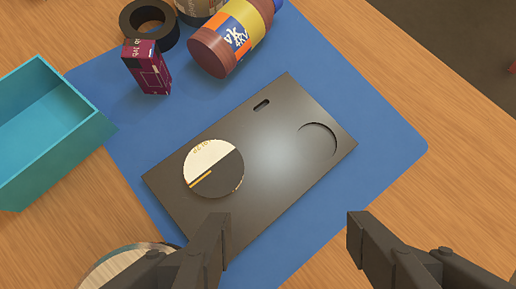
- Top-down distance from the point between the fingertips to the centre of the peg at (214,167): 2.7 in
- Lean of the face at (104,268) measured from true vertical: 88 degrees
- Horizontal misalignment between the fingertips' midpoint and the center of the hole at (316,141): 3.3 in
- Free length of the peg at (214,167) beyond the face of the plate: 0.3 in
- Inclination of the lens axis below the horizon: 71 degrees
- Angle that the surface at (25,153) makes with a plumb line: 90 degrees
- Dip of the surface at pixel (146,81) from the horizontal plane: 90 degrees
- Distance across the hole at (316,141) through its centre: 1.5 in
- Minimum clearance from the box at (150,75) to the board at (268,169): 2.0 in
